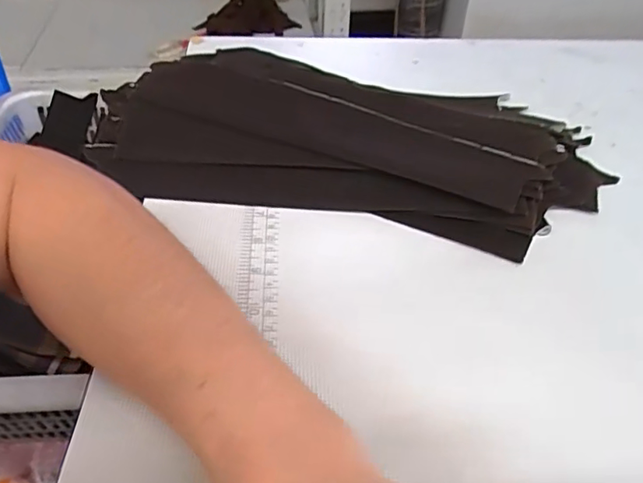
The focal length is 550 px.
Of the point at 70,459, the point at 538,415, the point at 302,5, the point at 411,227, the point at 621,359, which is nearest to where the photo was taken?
the point at 70,459

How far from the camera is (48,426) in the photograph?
0.462 metres

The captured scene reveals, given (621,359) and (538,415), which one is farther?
(621,359)

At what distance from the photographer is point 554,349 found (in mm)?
287

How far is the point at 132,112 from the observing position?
409 millimetres

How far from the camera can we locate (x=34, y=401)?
379 millimetres

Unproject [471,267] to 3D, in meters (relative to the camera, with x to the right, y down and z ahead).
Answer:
(0.087, 0.015, 0.320)

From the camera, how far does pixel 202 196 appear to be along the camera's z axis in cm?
36.0

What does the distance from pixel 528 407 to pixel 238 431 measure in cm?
14.5

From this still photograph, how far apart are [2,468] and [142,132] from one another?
68.6 cm

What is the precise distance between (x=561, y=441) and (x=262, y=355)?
143 millimetres

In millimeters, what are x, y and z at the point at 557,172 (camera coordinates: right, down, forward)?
(159, -46, 373)

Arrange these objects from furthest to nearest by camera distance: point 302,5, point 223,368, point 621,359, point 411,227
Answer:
point 302,5, point 411,227, point 621,359, point 223,368

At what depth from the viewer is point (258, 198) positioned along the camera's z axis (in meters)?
0.359

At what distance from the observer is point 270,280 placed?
311 millimetres

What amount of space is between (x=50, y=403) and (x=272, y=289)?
193mm

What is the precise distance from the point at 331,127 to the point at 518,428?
0.745 feet

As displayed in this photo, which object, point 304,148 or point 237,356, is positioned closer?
point 237,356

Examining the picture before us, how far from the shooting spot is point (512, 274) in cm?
32.1

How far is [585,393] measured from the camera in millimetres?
268

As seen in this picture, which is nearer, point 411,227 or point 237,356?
point 237,356

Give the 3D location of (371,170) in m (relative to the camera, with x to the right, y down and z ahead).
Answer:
(0.033, -0.047, 0.366)
